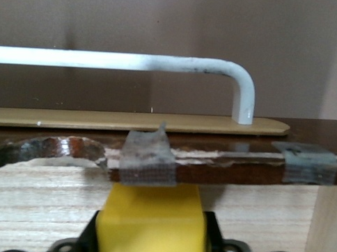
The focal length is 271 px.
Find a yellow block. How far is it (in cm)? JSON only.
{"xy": [151, 238], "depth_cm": 12.2}
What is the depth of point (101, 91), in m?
0.275
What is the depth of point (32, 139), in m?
0.106
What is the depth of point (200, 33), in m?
0.262
